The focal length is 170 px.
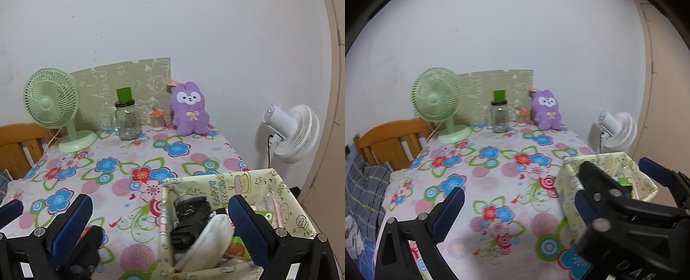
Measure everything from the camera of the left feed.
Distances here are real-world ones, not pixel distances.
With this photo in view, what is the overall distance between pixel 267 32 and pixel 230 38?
0.23 m

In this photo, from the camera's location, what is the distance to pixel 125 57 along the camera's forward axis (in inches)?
23.84

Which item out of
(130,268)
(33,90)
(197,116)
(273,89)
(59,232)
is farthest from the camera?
(273,89)

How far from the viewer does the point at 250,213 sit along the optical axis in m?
0.09

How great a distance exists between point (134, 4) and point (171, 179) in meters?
0.67

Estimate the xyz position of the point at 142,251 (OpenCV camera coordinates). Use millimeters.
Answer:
(-47, 183, 232)

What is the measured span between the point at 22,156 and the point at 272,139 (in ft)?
4.26

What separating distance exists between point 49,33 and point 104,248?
2.711 ft

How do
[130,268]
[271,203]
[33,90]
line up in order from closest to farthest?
[130,268]
[271,203]
[33,90]

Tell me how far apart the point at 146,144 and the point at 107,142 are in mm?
155

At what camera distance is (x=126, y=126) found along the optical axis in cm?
58.0

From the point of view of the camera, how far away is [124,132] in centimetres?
58.9

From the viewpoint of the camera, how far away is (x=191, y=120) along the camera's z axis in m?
0.59

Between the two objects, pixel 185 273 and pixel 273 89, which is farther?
pixel 273 89

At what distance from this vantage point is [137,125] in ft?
1.98

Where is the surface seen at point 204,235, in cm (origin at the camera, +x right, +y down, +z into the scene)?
(3.8, 10.7, 16.6)

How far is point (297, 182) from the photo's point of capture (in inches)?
42.12

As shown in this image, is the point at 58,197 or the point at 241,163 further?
the point at 241,163

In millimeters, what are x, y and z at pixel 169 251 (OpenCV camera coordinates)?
(-1, 117, 151)

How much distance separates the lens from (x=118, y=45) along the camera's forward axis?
1.895ft

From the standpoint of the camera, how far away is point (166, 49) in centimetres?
61.1

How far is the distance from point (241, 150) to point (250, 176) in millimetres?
649

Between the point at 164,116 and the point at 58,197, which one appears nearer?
the point at 58,197
